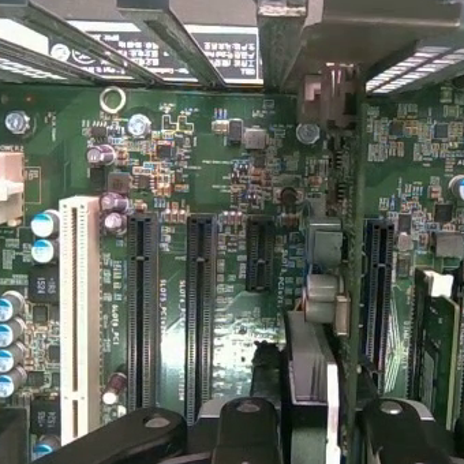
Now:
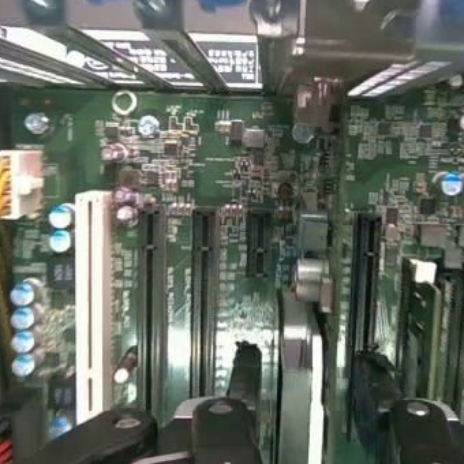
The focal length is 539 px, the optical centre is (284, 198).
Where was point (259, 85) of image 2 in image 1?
[260, 80]
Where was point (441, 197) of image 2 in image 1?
[458, 203]
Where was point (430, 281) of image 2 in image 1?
[447, 295]
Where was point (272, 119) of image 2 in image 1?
[274, 118]
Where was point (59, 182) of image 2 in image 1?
[42, 186]
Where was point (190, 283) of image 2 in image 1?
[184, 296]
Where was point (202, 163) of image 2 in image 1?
[198, 166]
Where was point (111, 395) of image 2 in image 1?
[98, 417]
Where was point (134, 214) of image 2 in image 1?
[123, 222]
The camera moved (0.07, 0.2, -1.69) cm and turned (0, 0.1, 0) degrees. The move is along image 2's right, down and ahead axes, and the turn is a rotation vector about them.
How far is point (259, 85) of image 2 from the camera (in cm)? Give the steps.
Same point in image 1: (260, 80)
Lens distortion: small
Without the rotation = (260, 80) rotated by (0, -0.1, 0) degrees = (259, 80)
Disparity in y = 80 − 85 = -5 px, too small to triangulate
Depth by eye ≈ 18.7 cm
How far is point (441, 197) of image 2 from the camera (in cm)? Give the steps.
Same point in image 1: (458, 203)
Lens distortion: small
Without the rotation = (458, 203) rotated by (0, -0.1, 0) degrees = (457, 203)
Disparity in x = 457 − 441 = 16 px
Pixels from centre = 457 − 284 = 173 px
Depth = (focal length × move right − pixels from centre × move ahead) / disparity = (539 × 0.07 − 173 × (-1.69)) / 16 = (37.73 − (-292.37)) / 16 = 330.1 / 16 = 20.6 cm
